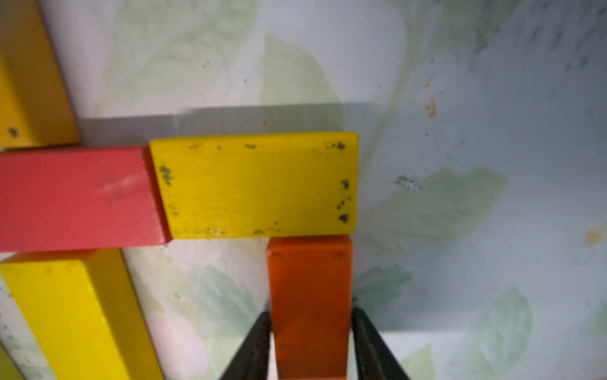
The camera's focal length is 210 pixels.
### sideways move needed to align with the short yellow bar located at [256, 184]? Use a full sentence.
The off-center distance of the short yellow bar located at [256, 184] from the gripper centerline is 1.9 cm left.

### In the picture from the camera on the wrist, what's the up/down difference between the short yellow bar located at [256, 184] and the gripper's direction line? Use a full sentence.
Aligning the fingers with the short yellow bar located at [256, 184], as seen in the wrist camera, takes a vertical move of 6.2 cm up.

